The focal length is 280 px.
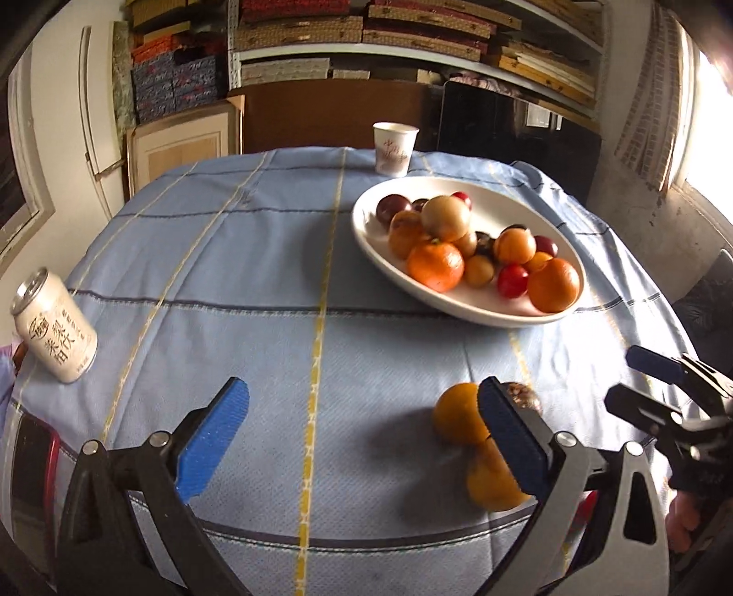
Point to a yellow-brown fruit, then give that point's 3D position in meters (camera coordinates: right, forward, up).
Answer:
(490, 482), at (0.064, 0.109, -0.090)

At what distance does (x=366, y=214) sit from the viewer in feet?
0.924

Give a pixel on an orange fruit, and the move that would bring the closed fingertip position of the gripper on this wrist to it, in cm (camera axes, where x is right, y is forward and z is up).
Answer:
(458,413), offset (5.1, 0.4, -2.4)

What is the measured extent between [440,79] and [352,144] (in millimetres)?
574

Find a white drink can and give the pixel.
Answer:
[55, 326]

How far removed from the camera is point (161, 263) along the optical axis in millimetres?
249

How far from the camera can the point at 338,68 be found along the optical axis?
37.16 inches

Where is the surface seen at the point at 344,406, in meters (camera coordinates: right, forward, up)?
(-0.011, 0.166, -0.065)

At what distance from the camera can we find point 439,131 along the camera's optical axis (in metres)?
1.011

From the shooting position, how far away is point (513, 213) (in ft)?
1.074

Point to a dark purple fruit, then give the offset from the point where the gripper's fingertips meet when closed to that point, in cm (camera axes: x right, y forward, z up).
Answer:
(525, 397), offset (10.3, 1.9, -2.5)

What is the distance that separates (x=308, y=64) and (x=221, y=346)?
4.192 ft

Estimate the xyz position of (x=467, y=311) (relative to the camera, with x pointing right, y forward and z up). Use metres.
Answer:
(0.071, 0.183, -0.007)

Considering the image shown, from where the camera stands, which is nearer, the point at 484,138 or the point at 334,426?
the point at 334,426

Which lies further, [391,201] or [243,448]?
[391,201]

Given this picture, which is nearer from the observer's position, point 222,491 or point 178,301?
point 222,491

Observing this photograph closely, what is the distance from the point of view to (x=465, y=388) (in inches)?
5.73

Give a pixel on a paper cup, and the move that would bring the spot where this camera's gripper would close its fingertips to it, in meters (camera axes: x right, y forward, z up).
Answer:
(395, 148), offset (0.051, 0.260, 0.274)

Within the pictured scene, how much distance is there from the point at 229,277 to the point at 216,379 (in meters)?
0.106

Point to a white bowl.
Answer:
(568, 257)

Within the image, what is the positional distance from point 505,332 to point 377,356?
0.113m

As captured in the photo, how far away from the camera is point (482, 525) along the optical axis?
11.3cm

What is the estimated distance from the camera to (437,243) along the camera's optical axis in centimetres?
21.2
